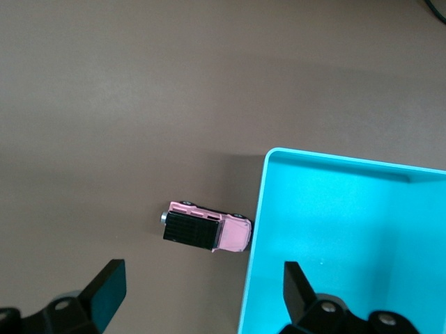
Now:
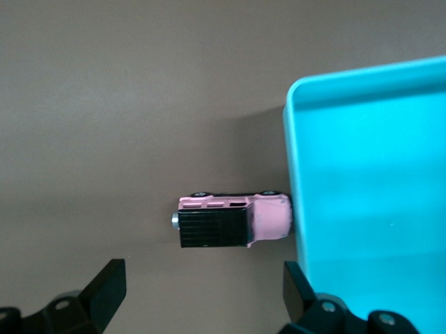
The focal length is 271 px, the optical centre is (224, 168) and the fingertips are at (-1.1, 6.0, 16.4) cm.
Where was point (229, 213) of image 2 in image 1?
[205, 222]
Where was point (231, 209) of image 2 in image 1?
[207, 220]
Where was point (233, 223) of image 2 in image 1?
[206, 230]
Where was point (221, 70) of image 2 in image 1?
[228, 117]
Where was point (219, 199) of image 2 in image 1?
[200, 210]
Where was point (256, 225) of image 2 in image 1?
[222, 236]
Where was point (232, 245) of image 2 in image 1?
[200, 247]
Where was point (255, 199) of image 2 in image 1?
[226, 217]
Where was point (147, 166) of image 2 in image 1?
[152, 171]
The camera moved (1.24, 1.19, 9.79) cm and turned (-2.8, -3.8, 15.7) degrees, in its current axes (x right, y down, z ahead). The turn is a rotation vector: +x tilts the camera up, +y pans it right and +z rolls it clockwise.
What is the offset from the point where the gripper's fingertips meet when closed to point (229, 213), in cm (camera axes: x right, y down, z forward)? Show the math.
In image 1: (205, 222)
Lens distortion: small
With the camera's turn undone = (205, 222) rotated by (2.8, 3.8, -15.7) degrees = (236, 209)
Disparity in x = 236 − 229 = 7 px, too small to triangulate
Estimated depth ≈ 27.1 cm
Right of the camera = (x − centre x) × depth / focal length = (229 − 224) × 27.1 / 271 = 0.5 cm
Down from the camera = (y − centre y) × depth / focal length = (213 − 168) × 27.1 / 271 = 4.5 cm
Offset = (right, down, depth) − fingertips = (0.5, 4.5, 27.1) − (-1.1, 6.0, 16.4) = (1.6, -1.5, 10.7) cm
Is that point where the fingertips would close? no
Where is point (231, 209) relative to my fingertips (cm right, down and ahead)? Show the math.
In image 1: (207, 220)
Lens distortion: small
With the camera's turn undone = (207, 220) rotated by (2.8, 3.8, -15.7) degrees = (238, 207)
Disparity in x = 238 − 231 = 7 px, too small to triangulate
Estimated depth ≈ 27.1 cm
Right of the camera = (x − centre x) × depth / focal length = (231 − 224) × 27.1 / 271 = 0.7 cm
Down from the camera = (y − centre y) × depth / focal length = (209 − 168) × 27.1 / 271 = 4.1 cm
Offset = (right, down, depth) − fingertips = (0.7, 4.1, 27.1) − (-1.1, 6.0, 16.4) = (1.8, -1.9, 10.7) cm
Is that point where the fingertips would close? no
